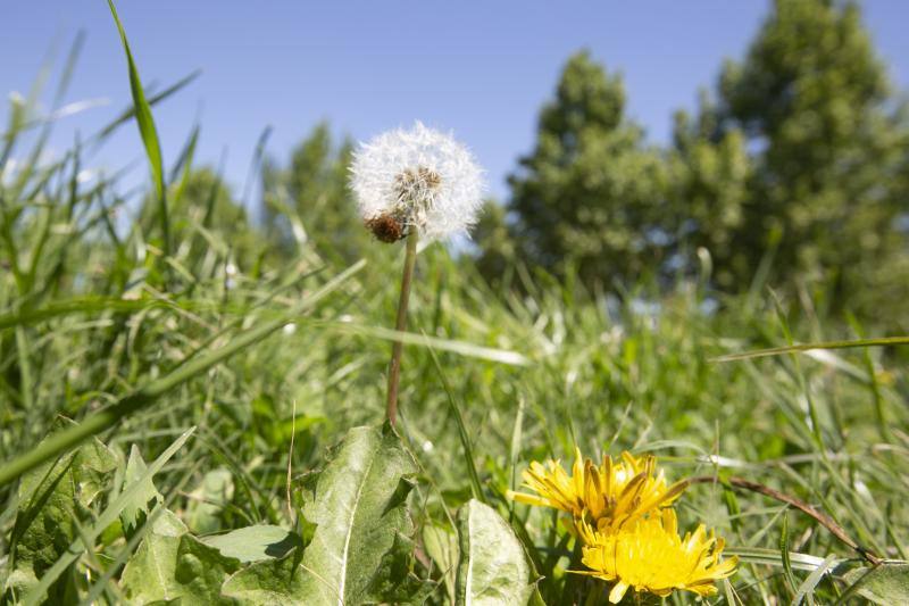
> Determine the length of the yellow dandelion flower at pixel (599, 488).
4.6 centimeters
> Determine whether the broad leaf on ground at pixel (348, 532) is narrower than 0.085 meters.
Yes
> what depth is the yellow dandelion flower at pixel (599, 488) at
20.2 centimeters
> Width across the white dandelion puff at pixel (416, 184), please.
3.9 centimeters
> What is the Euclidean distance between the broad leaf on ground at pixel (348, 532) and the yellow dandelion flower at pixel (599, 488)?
6.7 centimeters
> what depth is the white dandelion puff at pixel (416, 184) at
22.3 centimeters
